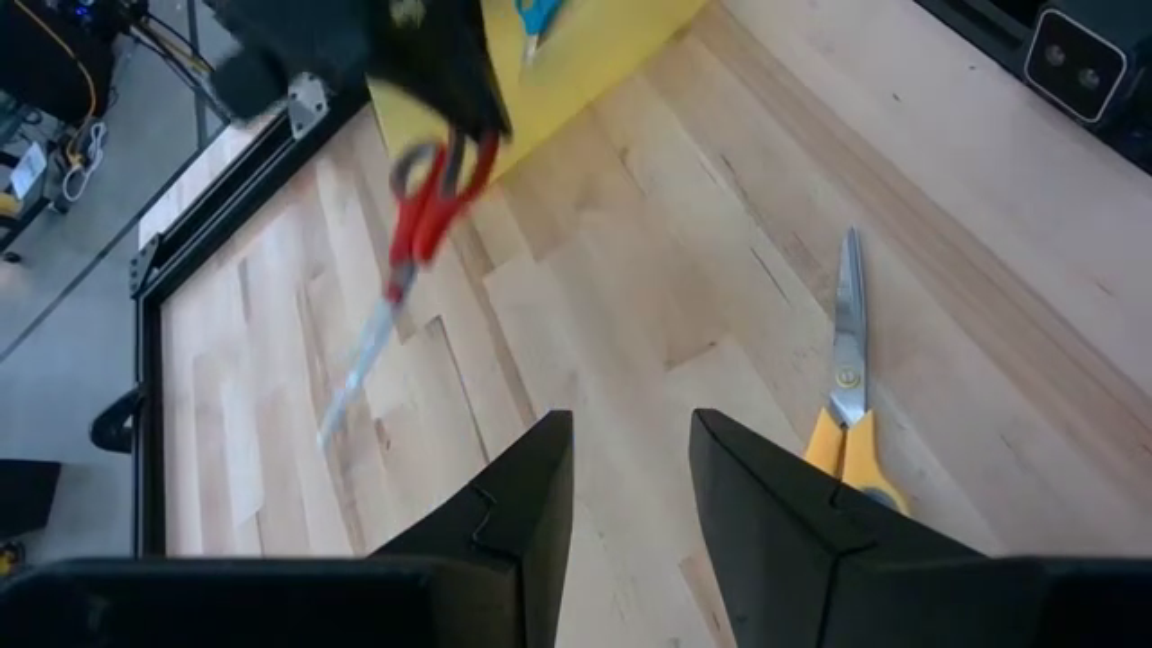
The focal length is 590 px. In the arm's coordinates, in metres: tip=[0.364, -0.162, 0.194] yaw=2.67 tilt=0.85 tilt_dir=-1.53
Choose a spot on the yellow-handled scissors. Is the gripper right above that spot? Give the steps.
Yellow-handled scissors: pixel (846, 387)
Where the gripper would land: (813, 504)
Gap right in the image ≈ 0.023 m
Gap up in the image ≈ 0.053 m
Image right, in the arm's axes = (cos(yaw), sin(yaw)) = (cos(2.67), sin(2.67)) = (-0.891, 0.454)
Image up, in the arm's axes = (-sin(yaw), cos(yaw)) = (-0.454, -0.891)
Move = gap right × image right + gap up × image up = 0.023 × (-0.891, 0.454) + 0.053 × (-0.454, -0.891) = (-0.045, -0.037) m
Goal = tip + move = (0.364, -0.162) + (-0.045, -0.037) = (0.319, -0.199) m
Length of the move = √((-0.045)² + (-0.037)²) = 0.058 m
Lined up (within 0.02 m)? 0.058 ≥ 0.02, so no
